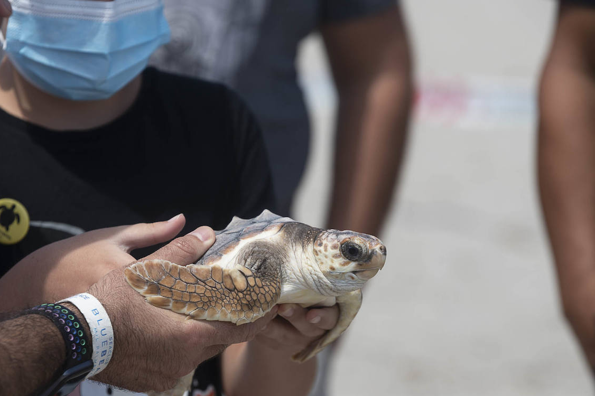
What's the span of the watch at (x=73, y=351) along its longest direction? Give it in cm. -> 6.5
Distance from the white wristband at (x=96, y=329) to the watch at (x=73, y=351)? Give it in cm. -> 2.5
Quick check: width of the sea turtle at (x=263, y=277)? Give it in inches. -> 5.0
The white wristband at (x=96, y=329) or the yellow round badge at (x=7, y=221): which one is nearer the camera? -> white wristband
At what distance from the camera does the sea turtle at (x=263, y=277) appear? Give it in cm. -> 90.9
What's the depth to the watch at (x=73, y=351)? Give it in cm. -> 77.7
